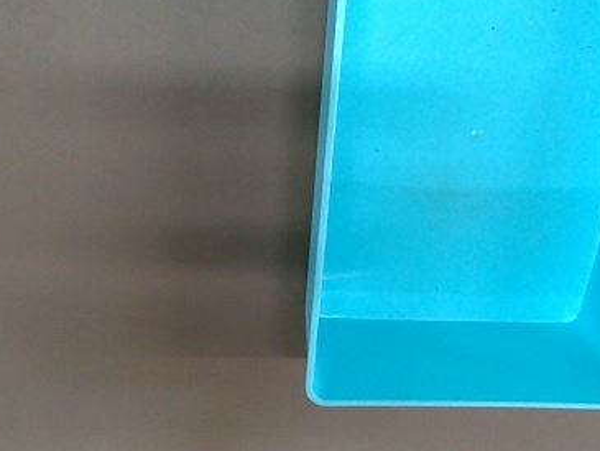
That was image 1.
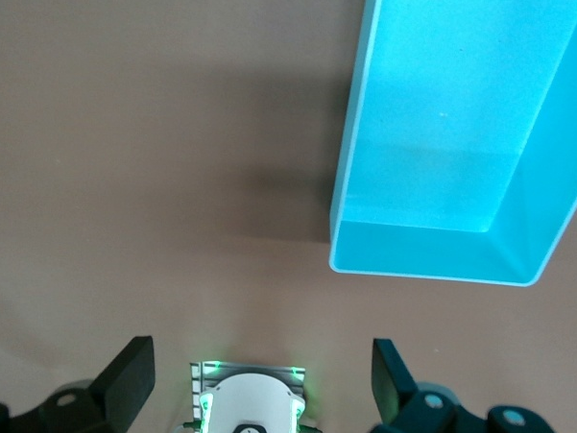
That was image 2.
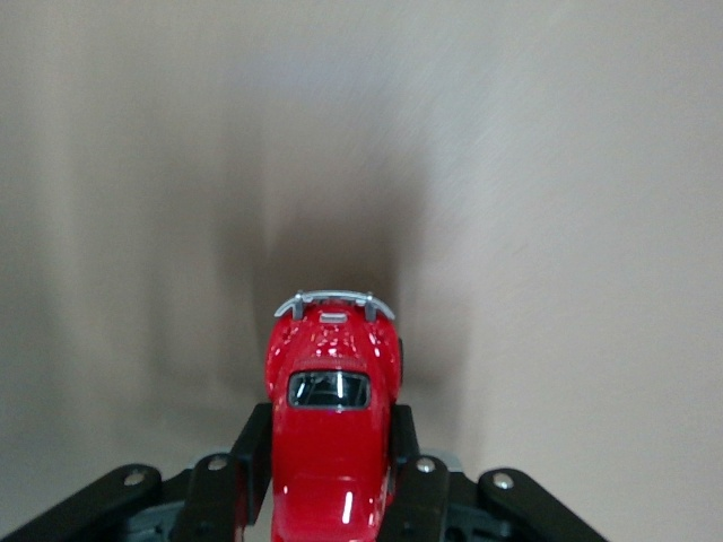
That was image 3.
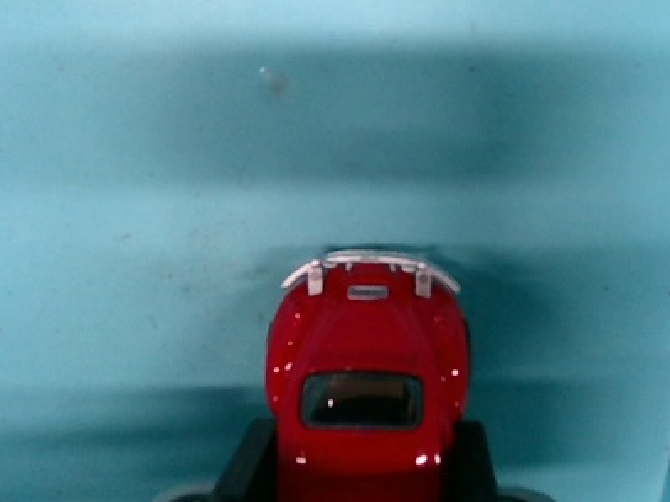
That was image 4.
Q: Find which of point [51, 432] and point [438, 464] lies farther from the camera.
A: Farther: point [51, 432]
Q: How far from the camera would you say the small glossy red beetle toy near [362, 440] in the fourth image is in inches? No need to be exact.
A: The camera is 5 inches from the small glossy red beetle toy near [362, 440] in the fourth image.
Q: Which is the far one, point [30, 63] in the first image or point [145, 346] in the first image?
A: I think point [145, 346] in the first image.
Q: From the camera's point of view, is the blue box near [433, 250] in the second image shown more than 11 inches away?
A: yep
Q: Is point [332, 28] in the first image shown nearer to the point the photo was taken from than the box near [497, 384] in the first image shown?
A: yep
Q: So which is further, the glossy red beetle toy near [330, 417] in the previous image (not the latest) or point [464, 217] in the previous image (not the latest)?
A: Point [464, 217] in the previous image (not the latest) is further.
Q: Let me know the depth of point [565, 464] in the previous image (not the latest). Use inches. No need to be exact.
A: Roughly 8 inches from the viewpoint.
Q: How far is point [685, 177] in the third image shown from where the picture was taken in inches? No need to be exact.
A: Around 7 inches.
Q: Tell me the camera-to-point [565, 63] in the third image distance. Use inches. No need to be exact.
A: Its depth is about 6 inches.
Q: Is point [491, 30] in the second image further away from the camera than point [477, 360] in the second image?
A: nope
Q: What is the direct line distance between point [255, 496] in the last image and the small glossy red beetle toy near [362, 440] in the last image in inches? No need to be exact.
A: Around 1 inch.
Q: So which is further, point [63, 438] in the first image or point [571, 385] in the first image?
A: It would be point [63, 438] in the first image.
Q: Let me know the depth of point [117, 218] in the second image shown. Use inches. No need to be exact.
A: Somewhere near 20 inches.
